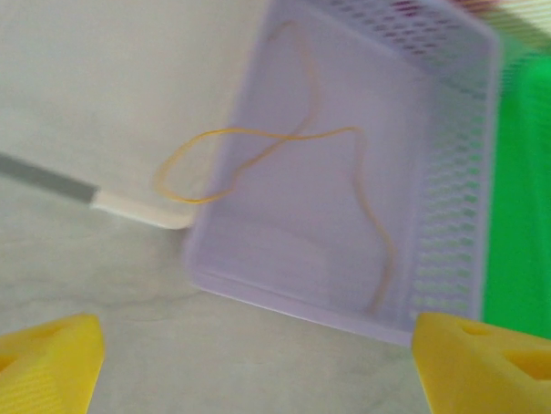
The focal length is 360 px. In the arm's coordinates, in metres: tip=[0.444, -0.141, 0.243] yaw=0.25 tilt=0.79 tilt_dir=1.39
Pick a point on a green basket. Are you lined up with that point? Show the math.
Green basket: at (517, 294)
Going straight down, the gripper lands at: (150, 304)
Gap right in the image ≈ 0.314 m
Gap up in the image ≈ 0.004 m
Image right, in the arm's axes = (cos(yaw), sin(yaw)) = (cos(0.25), sin(0.25)) = (0.969, 0.247)
Image up, in the arm's axes = (-sin(yaw), cos(yaw)) = (-0.247, 0.969)
Move = gap right × image right + gap up × image up = 0.314 × (0.969, 0.247) + 0.004 × (-0.247, 0.969) = (0.303, 0.081) m
New position = tip + move = (0.444, -0.141) + (0.303, 0.081) = (0.747, -0.060) m
Distance to move = √(0.303² + 0.081²) = 0.314 m
Lined up (within 0.02 m)? 0.314 ≥ 0.02, so no
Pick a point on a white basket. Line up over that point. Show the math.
White basket: at (289, 245)
Going straight down, the gripper lands at: (150, 304)
Gap right in the image ≈ 0.121 m
Gap up in the image ≈ 0.051 m
Image right, in the arm's axes = (cos(yaw), sin(yaw)) = (cos(0.25), sin(0.25)) = (0.969, 0.247)
Image up, in the arm's axes = (-sin(yaw), cos(yaw)) = (-0.247, 0.969)
Move = gap right × image right + gap up × image up = 0.121 × (0.969, 0.247) + 0.051 × (-0.247, 0.969) = (0.105, 0.079) m
New position = tip + move = (0.444, -0.141) + (0.105, 0.079) = (0.549, -0.062) m
Distance to move = √(0.105² + 0.079²) = 0.131 m
Lined up already (within 0.02 m)? 0.131 ≥ 0.02, so no
